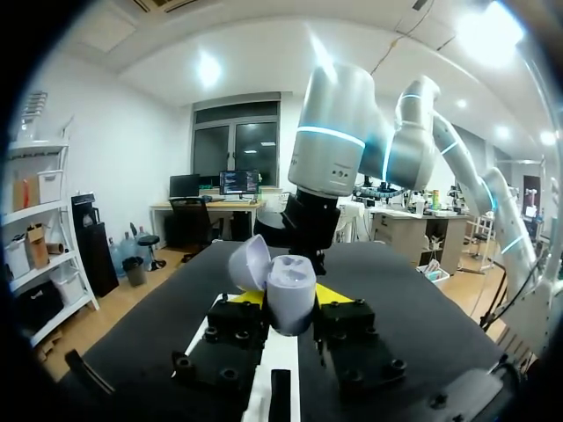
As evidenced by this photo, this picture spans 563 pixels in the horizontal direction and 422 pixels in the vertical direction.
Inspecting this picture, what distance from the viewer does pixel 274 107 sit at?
2.79 m

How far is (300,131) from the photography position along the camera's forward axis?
223mm

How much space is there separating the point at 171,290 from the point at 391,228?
1572 mm

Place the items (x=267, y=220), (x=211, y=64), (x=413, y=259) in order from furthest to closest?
(x=211, y=64) > (x=413, y=259) > (x=267, y=220)

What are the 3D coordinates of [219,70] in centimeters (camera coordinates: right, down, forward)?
(-91.9, -188.5, 174.3)

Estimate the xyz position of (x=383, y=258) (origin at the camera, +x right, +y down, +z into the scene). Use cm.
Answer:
(29.6, 14.0, 52.5)

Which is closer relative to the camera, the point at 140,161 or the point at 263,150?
the point at 140,161

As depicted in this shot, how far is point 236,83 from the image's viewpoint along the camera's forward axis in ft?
7.10

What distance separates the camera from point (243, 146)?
293.9 cm

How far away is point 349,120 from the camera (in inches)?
7.54

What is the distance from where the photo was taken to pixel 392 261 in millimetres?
498

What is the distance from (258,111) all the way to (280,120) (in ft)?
1.56

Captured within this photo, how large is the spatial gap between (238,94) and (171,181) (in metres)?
1.82

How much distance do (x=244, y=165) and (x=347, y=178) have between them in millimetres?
2997

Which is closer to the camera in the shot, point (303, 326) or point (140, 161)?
point (303, 326)

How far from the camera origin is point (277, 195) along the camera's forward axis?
9.092 ft

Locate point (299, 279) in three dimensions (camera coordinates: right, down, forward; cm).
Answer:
(0.5, 3.3, 9.2)

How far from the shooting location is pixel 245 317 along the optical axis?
7.1 centimetres

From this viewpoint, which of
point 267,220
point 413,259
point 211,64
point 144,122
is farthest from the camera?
point 144,122

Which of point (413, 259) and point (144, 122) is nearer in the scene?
point (413, 259)

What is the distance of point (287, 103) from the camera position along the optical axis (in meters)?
2.67

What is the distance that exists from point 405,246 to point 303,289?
1.64m

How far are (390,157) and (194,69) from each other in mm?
2615
